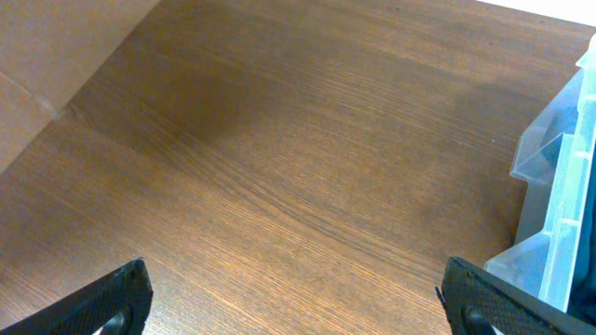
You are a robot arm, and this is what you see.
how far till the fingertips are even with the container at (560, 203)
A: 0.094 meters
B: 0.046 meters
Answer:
A
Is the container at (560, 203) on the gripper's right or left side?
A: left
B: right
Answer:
B
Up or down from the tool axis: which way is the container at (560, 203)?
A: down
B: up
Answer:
A
